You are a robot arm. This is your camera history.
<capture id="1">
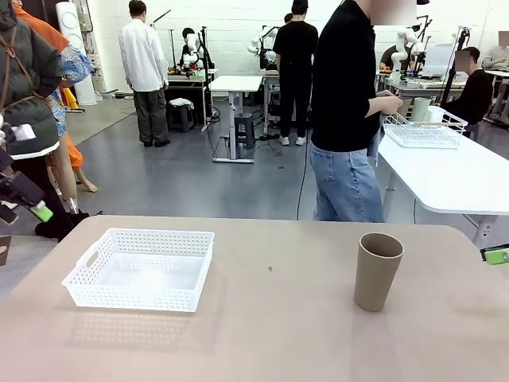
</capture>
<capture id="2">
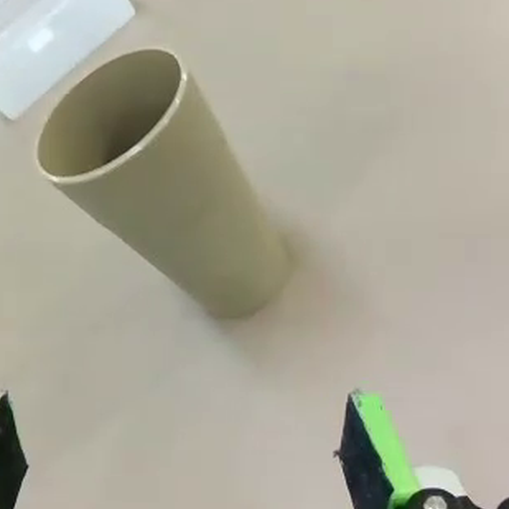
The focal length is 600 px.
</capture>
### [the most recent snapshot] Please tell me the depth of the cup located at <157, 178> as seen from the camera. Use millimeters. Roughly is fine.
259 mm

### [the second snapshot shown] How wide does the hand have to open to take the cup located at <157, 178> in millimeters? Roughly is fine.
71 mm

